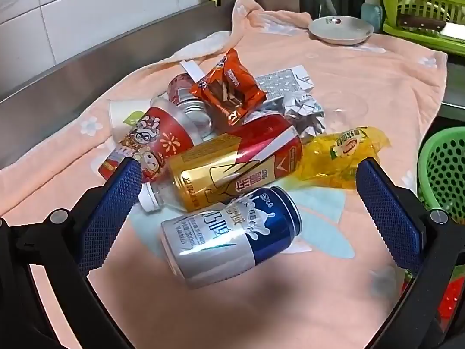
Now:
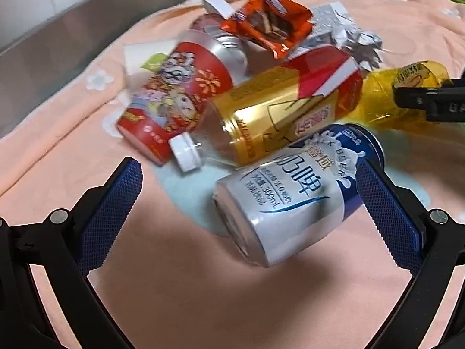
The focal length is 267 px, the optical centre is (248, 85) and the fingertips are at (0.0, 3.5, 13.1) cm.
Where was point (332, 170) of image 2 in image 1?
[242, 225]
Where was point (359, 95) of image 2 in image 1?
[299, 158]
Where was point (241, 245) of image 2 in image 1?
[176, 271]
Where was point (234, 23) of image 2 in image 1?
[199, 89]
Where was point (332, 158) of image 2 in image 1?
[244, 216]
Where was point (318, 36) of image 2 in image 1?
[274, 101]
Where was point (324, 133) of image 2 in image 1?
[247, 194]
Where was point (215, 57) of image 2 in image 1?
[176, 122]
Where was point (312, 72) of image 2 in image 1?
[252, 140]
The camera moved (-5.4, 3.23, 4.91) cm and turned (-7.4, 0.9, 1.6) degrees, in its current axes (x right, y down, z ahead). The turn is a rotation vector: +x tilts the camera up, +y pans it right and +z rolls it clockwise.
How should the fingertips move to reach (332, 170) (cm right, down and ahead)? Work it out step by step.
In image 1: (242, 225)
Lens distortion: significant, but it mostly cancels in the depth
Corrected for the turn = (242, 225) rotated by (7.4, -0.9, -1.6) degrees = (241, 184)
Shift in x = 241 − 332 = -91 px
Pixels from centre = 241 − 248 = -7 px
Depth = (focal length × move right − pixels from centre × move ahead) / shift = (267 × (-5.4) − (-7) × 4.91) / (-91) = (-1441.8 − (-34.37)) / (-91) = -1407.43 / (-91) = 15.5 cm
Right of the camera ≈ 5.2 cm
Down from the camera ≈ 5.3 cm
From the fingertips = (right, down, depth) − fingertips = (5.2, 5.3, 15.5) − (0.0, 3.5, 13.1) = (5.2, 1.8, 2.4) cm
Would the fingertips close on that exact spot? no
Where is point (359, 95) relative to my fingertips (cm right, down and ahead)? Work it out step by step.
In image 1: (299, 158)
Lens distortion: too large to triangulate
Depth by eye ≈ 24.3 cm
Right of the camera ≈ 10.8 cm
Down from the camera ≈ 1.0 cm
From the fingertips = (right, down, depth) − fingertips = (10.8, 1.0, 24.3) − (0.0, 3.5, 13.1) = (10.8, -2.5, 11.2) cm
Would the fingertips close on that exact spot? no
